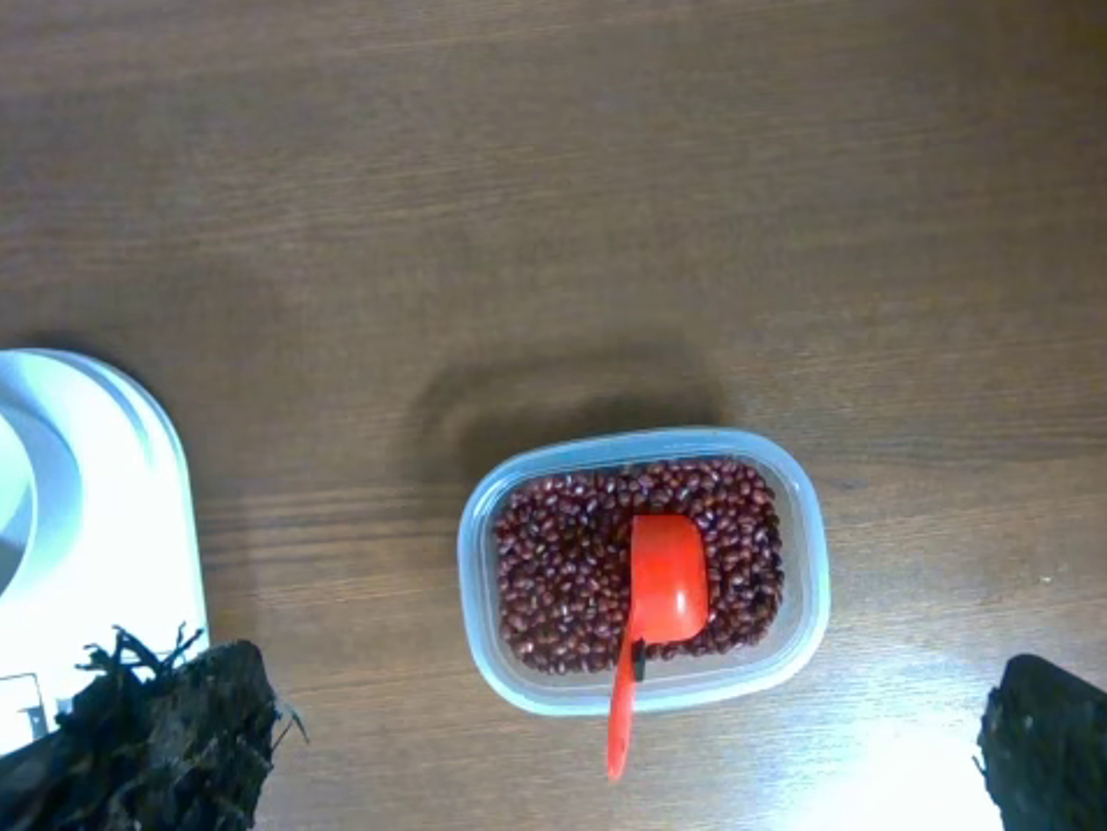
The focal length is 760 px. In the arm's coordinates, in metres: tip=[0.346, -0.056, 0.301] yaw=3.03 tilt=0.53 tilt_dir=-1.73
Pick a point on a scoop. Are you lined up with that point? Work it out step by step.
Scoop: at (669, 560)
Going straight down, the gripper lands at: (624, 542)
Error right in the image ≈ 0.020 m
Error up in the image ≈ -0.007 m
Image right, in the arm's axes = (cos(yaw), sin(yaw)) = (cos(3.03), sin(3.03)) = (-0.994, 0.111)
Image up, in the arm's axes = (-sin(yaw), cos(yaw)) = (-0.111, -0.994)
Move = error right * image right + error up * image up = 0.020 * (-0.994, 0.111) + (-0.007) * (-0.111, -0.994) = (-0.019, 0.009) m
Target = tip + move = (0.346, -0.056) + (-0.019, 0.009) = (0.327, -0.047) m
Distance to move = sqrt((-0.019)^2 + 0.009^2) = 0.021 m
Lined up (within 0.02 m)? 0.021 >= 0.02, so no
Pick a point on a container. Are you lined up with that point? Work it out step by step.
Container: at (688, 681)
Going straight down, the gripper lands at: (624, 542)
Error right in the image ≈ 0.029 m
Error up in the image ≈ -0.059 m
Image right, in the arm's axes = (cos(yaw), sin(yaw)) = (cos(3.03), sin(3.03)) = (-0.994, 0.111)
Image up, in the arm's axes = (-sin(yaw), cos(yaw)) = (-0.111, -0.994)
Move = error right * image right + error up * image up = 0.029 * (-0.994, 0.111) + (-0.059) * (-0.111, -0.994) = (-0.022, 0.062) m
Target = tip + move = (0.346, -0.056) + (-0.022, 0.062) = (0.324, 0.006) m
Distance to move = sqrt((-0.022)^2 + 0.062^2) = 0.066 m
Lined up (within 0.02 m)? 0.066 >= 0.02, so no
